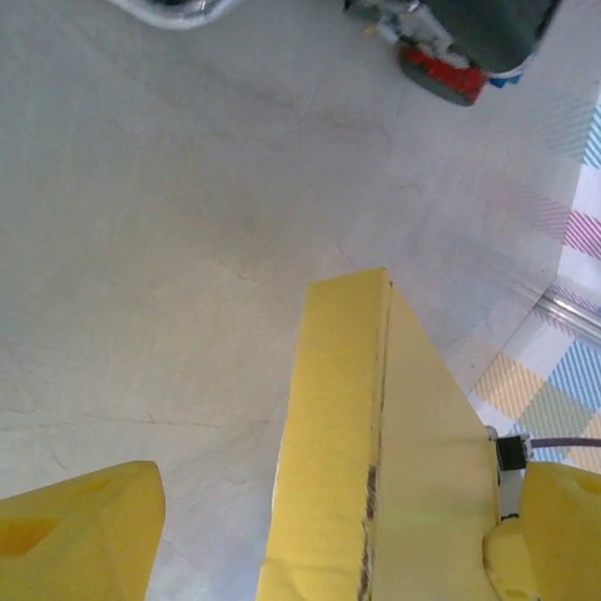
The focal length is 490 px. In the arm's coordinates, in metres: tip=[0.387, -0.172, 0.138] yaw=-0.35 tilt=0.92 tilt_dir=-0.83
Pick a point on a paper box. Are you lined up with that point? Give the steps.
Paper box: pixel (357, 451)
Spot straight below the gripper: (39, 233)
Offset right in the picture ≈ 0.021 m
Offset up in the picture ≈ -0.035 m
Picture right, in the arm's axes = (cos(yaw), sin(yaw)) = (cos(-0.35), sin(-0.35)) = (0.939, -0.343)
Picture up, in the arm's axes = (-sin(yaw), cos(yaw)) = (0.343, 0.939)
Move = offset right × picture right + offset up × picture up = 0.021 × (0.939, -0.343) + (-0.035) × (0.343, 0.939) = (0.008, -0.040) m
Target = tip + move = (0.387, -0.172) + (0.008, -0.040) = (0.395, -0.212) m
Length of the move = √(0.008² + (-0.040)²) = 0.041 m
Lined up (within 0.02 m)? 0.041 ≥ 0.02, so no
